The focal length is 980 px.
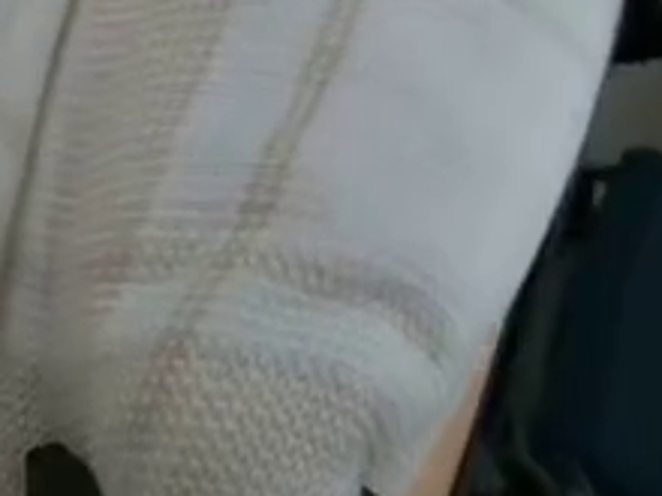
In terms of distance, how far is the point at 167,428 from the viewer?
0.081 metres

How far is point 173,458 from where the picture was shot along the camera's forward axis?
0.263 feet

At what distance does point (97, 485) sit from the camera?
9.0cm

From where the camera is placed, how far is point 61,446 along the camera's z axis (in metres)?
0.095

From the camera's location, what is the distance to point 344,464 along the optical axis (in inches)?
3.29
